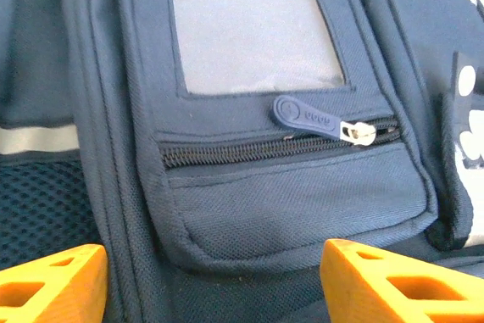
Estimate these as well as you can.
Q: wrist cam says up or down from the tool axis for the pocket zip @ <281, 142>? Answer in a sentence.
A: Nudge it up.
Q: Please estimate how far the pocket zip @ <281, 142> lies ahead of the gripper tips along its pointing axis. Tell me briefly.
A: Around 4.3 cm forward.
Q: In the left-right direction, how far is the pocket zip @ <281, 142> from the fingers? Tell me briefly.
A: About 2.4 cm to the right, I think.
